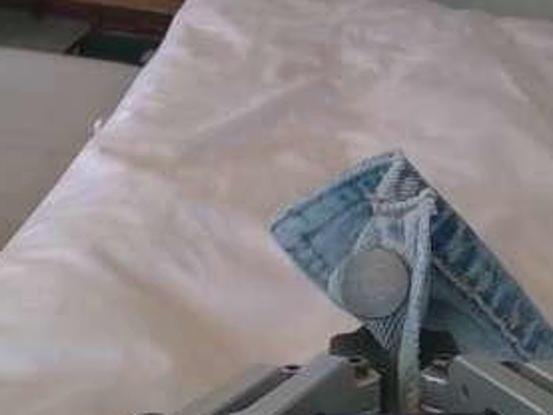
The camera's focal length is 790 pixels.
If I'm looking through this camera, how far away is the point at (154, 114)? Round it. The depth is 29in.
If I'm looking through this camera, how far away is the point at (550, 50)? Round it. The depth is 50in.
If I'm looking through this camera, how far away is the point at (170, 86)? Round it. The depth is 32in.
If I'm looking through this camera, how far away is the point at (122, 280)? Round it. The depth is 19in.
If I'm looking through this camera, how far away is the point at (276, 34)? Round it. The depth is 42in.
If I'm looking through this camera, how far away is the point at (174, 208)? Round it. The depth is 22in.
